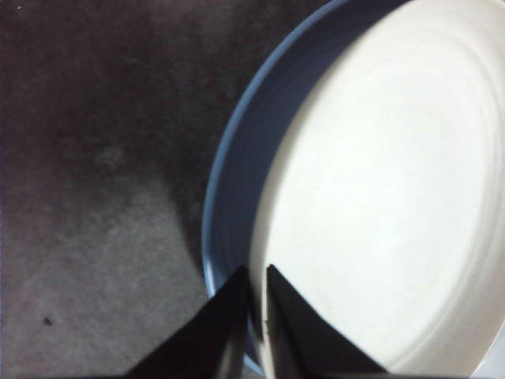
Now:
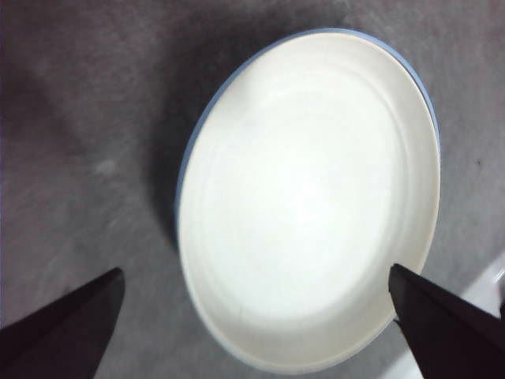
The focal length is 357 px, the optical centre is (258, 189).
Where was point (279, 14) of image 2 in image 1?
out of view
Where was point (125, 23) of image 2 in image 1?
out of view
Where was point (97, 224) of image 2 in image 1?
[94, 231]
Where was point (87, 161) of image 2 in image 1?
[83, 146]
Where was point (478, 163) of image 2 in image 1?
out of view
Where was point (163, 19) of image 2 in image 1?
out of view
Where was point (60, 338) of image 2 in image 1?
on the gripper
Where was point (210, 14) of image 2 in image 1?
out of view
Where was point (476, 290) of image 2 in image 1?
out of view
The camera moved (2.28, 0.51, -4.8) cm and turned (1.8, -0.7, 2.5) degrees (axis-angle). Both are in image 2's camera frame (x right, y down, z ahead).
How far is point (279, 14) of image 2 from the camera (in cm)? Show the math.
In image 1: out of view, so can't triangulate
Depth: about 21.3 cm
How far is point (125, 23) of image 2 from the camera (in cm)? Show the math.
In image 1: out of view, so can't triangulate
Depth: about 17.6 cm
